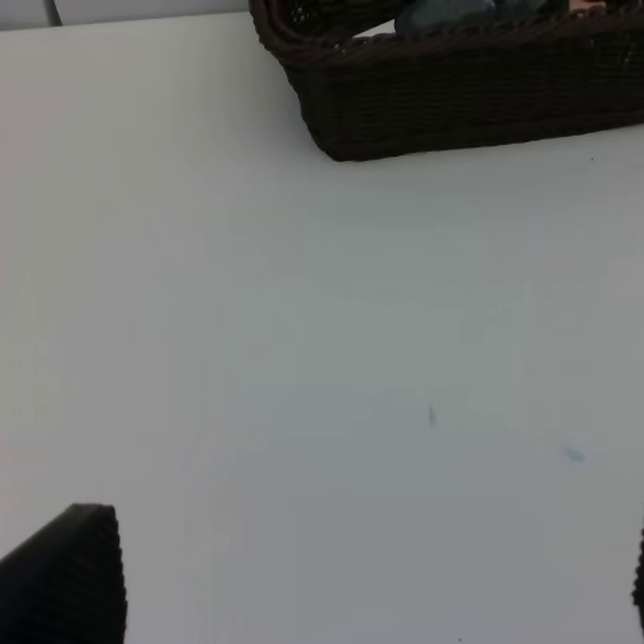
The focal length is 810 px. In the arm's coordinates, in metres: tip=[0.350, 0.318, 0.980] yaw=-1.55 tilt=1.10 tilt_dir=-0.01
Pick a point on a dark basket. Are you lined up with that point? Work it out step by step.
Dark basket: pixel (580, 73)
Spot straight below the gripper: below the image
Offset right in the image ≈ 0.128 m
Offset up in the image ≈ 0.336 m
Image right, in the arm's axes = (cos(yaw), sin(yaw)) = (cos(-1.55), sin(-1.55)) = (0.021, -1.000)
Image up, in the arm's axes = (-sin(yaw), cos(yaw)) = (1.000, 0.021)
Move = offset right · image right + offset up · image up = 0.128 · (0.021, -1.000) + 0.336 · (1.000, 0.021) = (0.339, -0.121) m
Goal = tip + move = (0.350, 0.318) + (0.339, -0.121) = (0.689, 0.197) m
Length of the move = √(0.339² + (-0.121)²) = 0.360 m
Lined up (within 0.02 m)? 0.360 ≥ 0.02, so no
